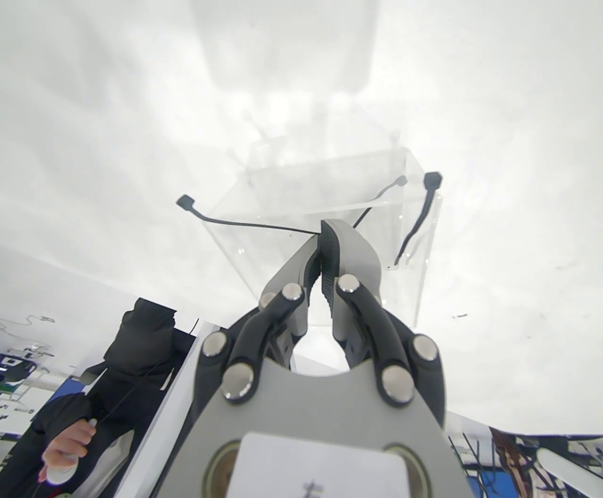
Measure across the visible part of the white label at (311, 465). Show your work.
Actual size ≈ 3.7 cm
Endpoints: (234, 465), (405, 465)
Apparent size = 405 − 234 = 171 px
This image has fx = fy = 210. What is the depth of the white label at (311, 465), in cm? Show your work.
Distance from the camera = focal length × actual size / apparent size = 210 × 3.7 / 171 = 4.5 cm
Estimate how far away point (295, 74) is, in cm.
8.7
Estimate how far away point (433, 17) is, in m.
0.07
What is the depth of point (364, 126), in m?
0.10
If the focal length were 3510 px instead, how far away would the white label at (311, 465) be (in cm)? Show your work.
Distance from the camera = focal length × actual size / apparent size = 3510 × 3.7 / 171 = 75.9 cm
